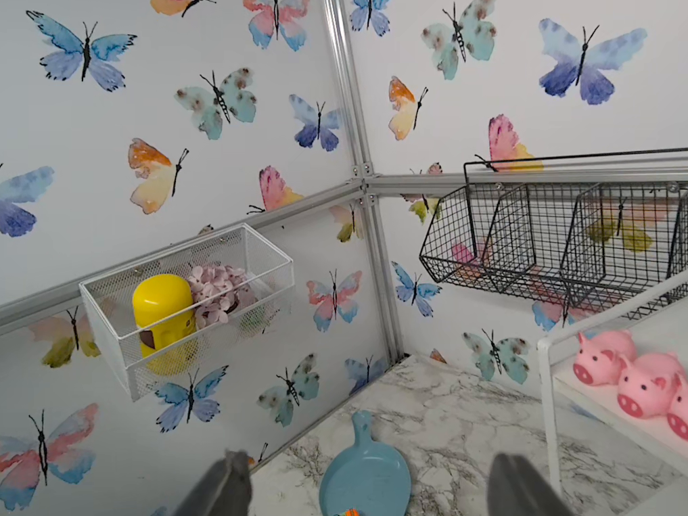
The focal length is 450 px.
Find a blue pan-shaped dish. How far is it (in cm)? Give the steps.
Pixel: (369, 479)
Opposite edges: (326, 471), (406, 463)
Apparent size = sqrt((406 - 326)**2 + (471 - 463)**2) = 80 px
Actual size ~ 13.2 cm
Distance = focal length * actual size / apparent size = 450 * 13.2 / 80 = 74.2 cm
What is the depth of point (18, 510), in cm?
65.1
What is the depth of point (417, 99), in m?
0.848
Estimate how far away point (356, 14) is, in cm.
89.9
